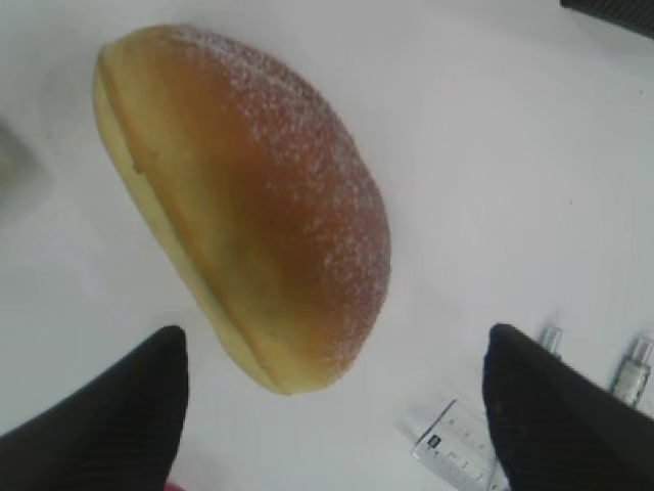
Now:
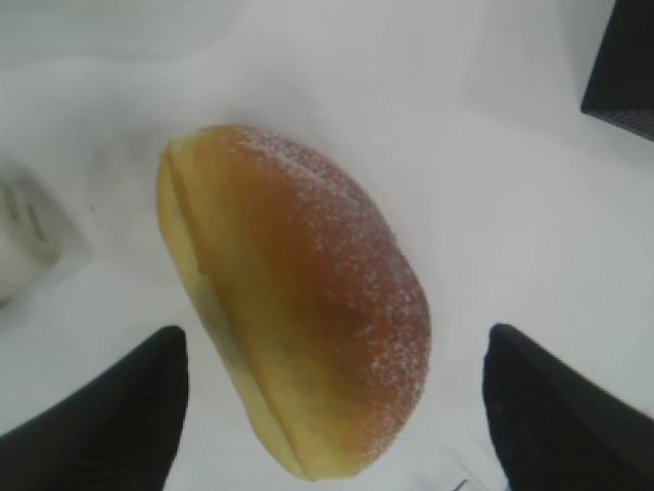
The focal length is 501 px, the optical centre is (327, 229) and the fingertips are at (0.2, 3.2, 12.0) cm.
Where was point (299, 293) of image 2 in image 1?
[238, 187]
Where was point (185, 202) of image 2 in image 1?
[116, 99]
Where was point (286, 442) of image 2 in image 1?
[248, 349]
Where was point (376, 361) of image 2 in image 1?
[328, 257]
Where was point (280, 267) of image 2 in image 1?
[216, 159]
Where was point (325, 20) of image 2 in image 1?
out of view
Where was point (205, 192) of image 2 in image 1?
[135, 87]
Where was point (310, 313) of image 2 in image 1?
[252, 208]
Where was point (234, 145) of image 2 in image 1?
[165, 39]
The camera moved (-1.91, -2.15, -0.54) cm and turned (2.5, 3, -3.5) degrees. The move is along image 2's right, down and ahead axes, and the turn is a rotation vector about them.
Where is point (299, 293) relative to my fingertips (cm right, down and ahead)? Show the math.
In image 1: (238, 187)
Lens distortion: small
Without the rotation = (238, 187) rotated by (-2.5, -3, 3.5) degrees = (213, 202)
Parallax in y = 202 - 293 = -91 px
Pixels from centre = 202 - 229 = -27 px
Depth = (focal length * move down - pixels from centre * move ahead) / parallax = (501 * (-2.15) - (-27) * (-0.54)) / (-91) = (-1077.15 - 14.58) / (-91) = -1091.73 / (-91) = 12.0 cm
Right of the camera = (x - centre x) * depth / focal length = (299 - 327) * 12.0 / 501 = -0.7 cm
Down from the camera = (y - centre y) * depth / focal length = (293 - 229) * 12.0 / 501 = 1.5 cm
From the fingertips = (right, down, depth) - fingertips = (-0.7, 1.5, 12.0) - (0.2, 3.2, 12.0) = (-0.9, -1.7, 0.0) cm
Between the fingers? maybe
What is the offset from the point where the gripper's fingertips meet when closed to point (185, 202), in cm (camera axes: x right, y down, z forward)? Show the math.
In image 1: (116, 99)
Lens distortion: small
Without the rotation = (116, 99) rotated by (-2.5, -3, 3.5) degrees = (95, 106)
Parallax in y = 106 - 202 = -96 px
Pixels from centre = 106 - 229 = -123 px
Depth = (focal length * move down - pixels from centre * move ahead) / parallax = (501 * (-2.15) - (-123) * (-0.54)) / (-96) = (-1077.15 - 66.42) / (-96) = -1143.57 / (-96) = 11.9 cm
Right of the camera = (x - centre x) * depth / focal length = (185 - 327) * 11.9 / 501 = -3.4 cm
Down from the camera = (y - centre y) * depth / focal length = (202 - 229) * 11.9 / 501 = -0.6 cm
From the fingertips = (right, down, depth) - fingertips = (-3.4, -0.6, 11.9) - (0.2, 3.2, 12.0) = (-3.6, -3.8, -0.1) cm
Between the fingers? no
